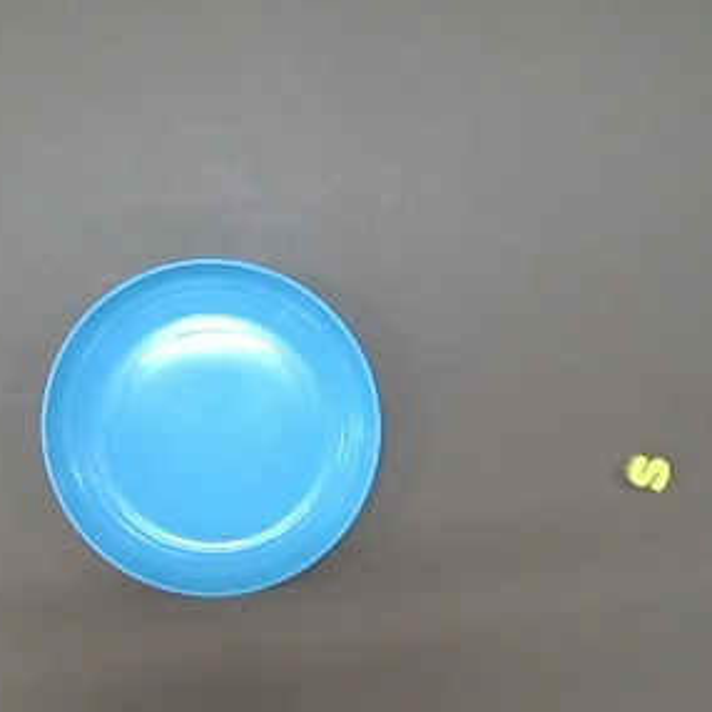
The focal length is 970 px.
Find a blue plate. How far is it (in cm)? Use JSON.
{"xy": [207, 419], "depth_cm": 58.3}
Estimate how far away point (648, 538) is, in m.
0.598
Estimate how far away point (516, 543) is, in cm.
59.7
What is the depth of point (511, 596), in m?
0.600
